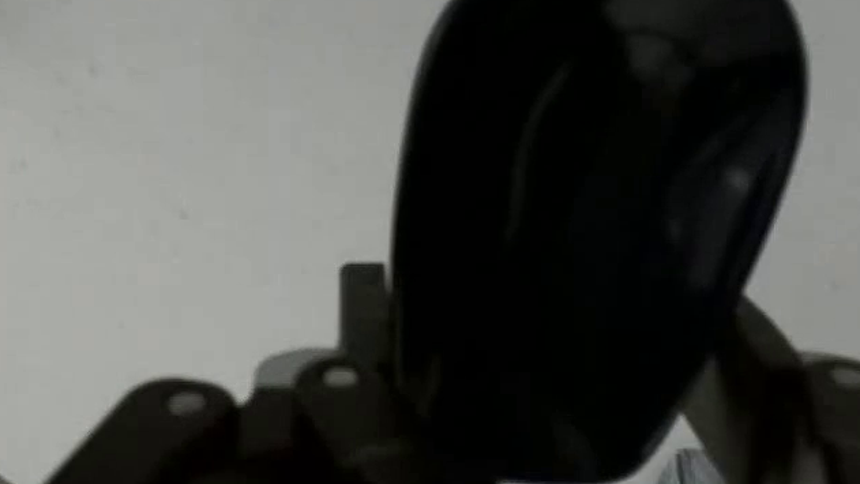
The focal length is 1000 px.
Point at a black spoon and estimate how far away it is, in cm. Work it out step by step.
Pixel: (607, 104)
Edge pixels: (425, 51), (797, 133)
Size in the image = √((797 − 425)² + (133 − 51)²) = 381 px
Physical size ≈ 4.8 cm
Depth = focal length × physical size ÷ size in the image = 1000 × 4.8 ÷ 381 = 12.6 cm
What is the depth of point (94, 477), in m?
0.103
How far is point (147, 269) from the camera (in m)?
0.278
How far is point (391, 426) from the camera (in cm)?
11.3
